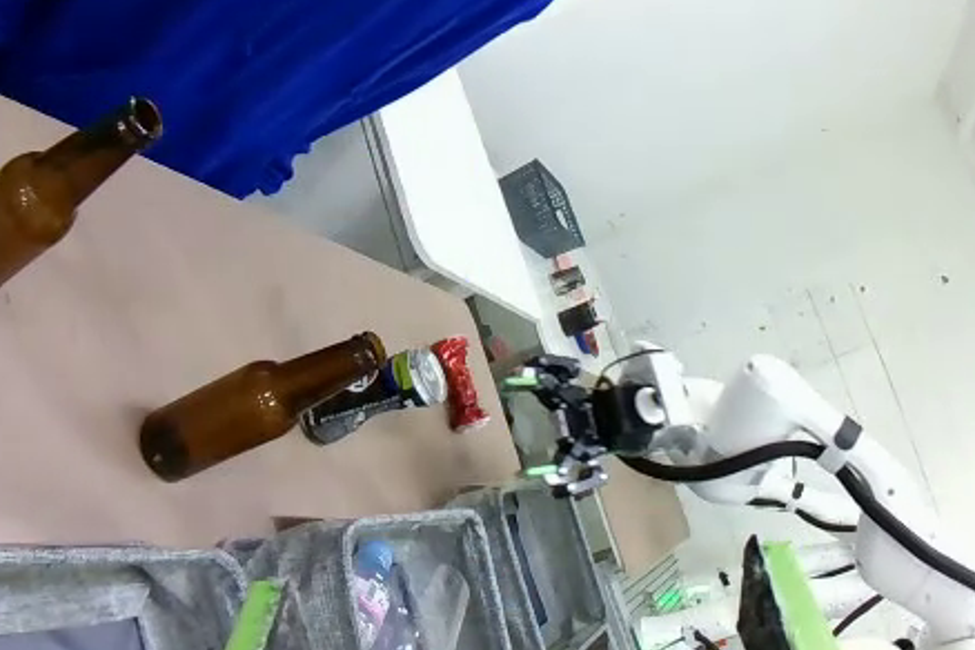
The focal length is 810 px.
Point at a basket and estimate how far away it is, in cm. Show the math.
Location: (537, 203)
Edge pixels: (523, 167), (558, 254)
Apparent span = √((558 - 523)² + (254 - 167)²) = 94 px
True span ≈ 26.8 cm
Depth = focal length × true span / apparent span = 810 × 26.8 / 94 = 230.9 cm
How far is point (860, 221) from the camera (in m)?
3.35
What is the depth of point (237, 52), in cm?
66.5
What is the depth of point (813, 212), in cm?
342.7
